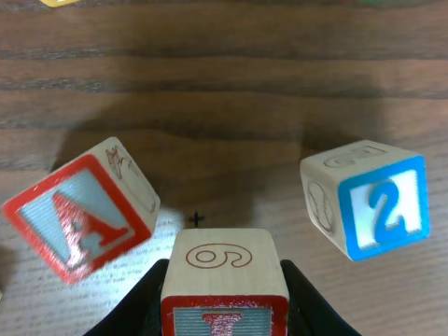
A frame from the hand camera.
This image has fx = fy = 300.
narrower than 8 cm, the block seen at x=84, y=216?
A. No
B. Yes
Answer: B. Yes
Where along the depth axis is the block seen at x=84, y=216, counting from the camera?
A. 8 cm
B. 32 cm
C. 64 cm
D. 16 cm
Answer: A. 8 cm
